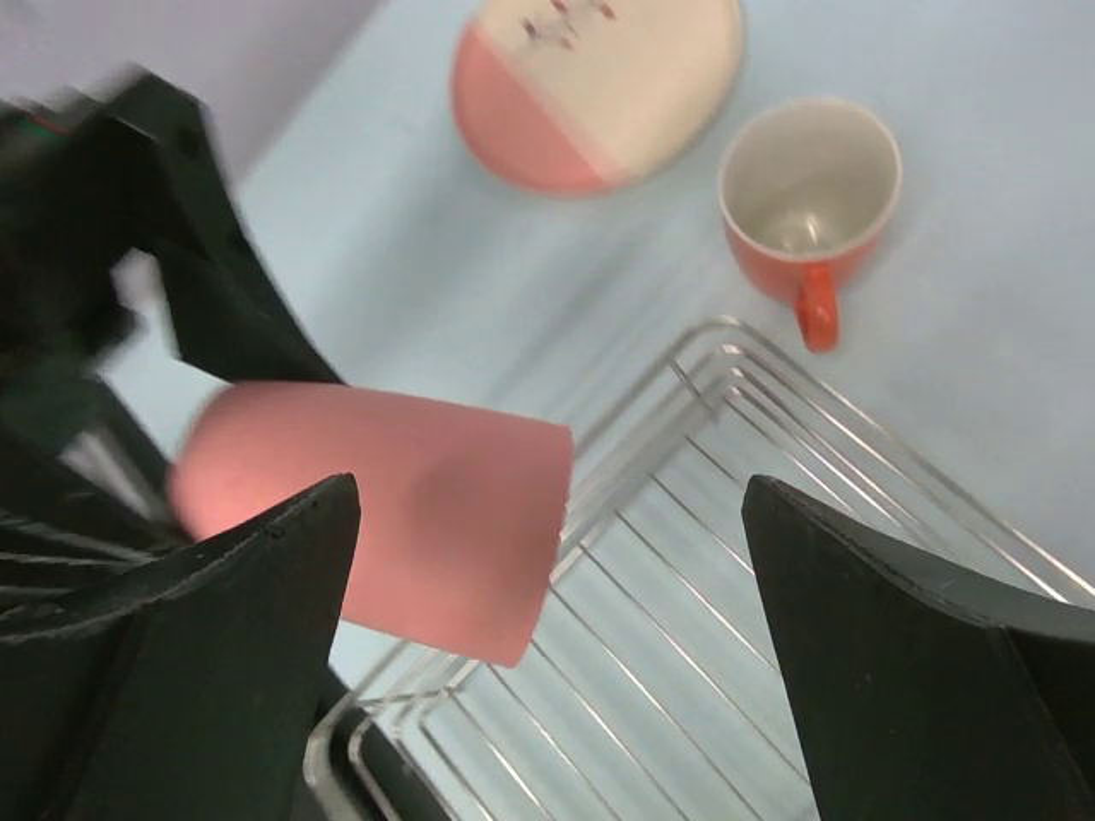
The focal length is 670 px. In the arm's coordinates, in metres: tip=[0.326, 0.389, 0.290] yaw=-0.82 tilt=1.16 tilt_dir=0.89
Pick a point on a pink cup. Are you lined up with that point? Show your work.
Pink cup: at (462, 486)
Spot straight below the gripper: (695, 549)
Error right in the image ≈ -0.033 m
Error up in the image ≈ 0.007 m
Image right, in the arm's axes = (cos(yaw), sin(yaw)) = (cos(-0.82), sin(-0.82)) = (0.682, -0.731)
Image up, in the arm's axes = (-sin(yaw), cos(yaw)) = (0.731, 0.682)
Move = error right × image right + error up × image up = -0.033 × (0.682, -0.731) + 0.007 × (0.731, 0.682) = (-0.017, 0.029) m
New position = tip + move = (0.326, 0.389) + (-0.017, 0.029) = (0.309, 0.418) m
Distance to move = √((-0.017)² + 0.029²) = 0.034 m
Lined up (within 0.02 m)? 0.034 ≥ 0.02, so no
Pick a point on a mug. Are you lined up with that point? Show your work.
Mug: at (811, 171)
Spot straight below the gripper: (695, 549)
Error right in the image ≈ 0.080 m
Error up in the image ≈ 0.195 m
Image right, in the arm's axes = (cos(yaw), sin(yaw)) = (cos(-0.82), sin(-0.82)) = (0.682, -0.731)
Image up, in the arm's axes = (-sin(yaw), cos(yaw)) = (0.731, 0.682)
Move = error right × image right + error up × image up = 0.080 × (0.682, -0.731) + 0.195 × (0.731, 0.682) = (0.197, 0.075) m
New position = tip + move = (0.326, 0.389) + (0.197, 0.075) = (0.523, 0.464) m
Distance to move = √(0.197² + 0.075²) = 0.211 m
Lined up (within 0.02 m)? 0.211 ≥ 0.02, so no
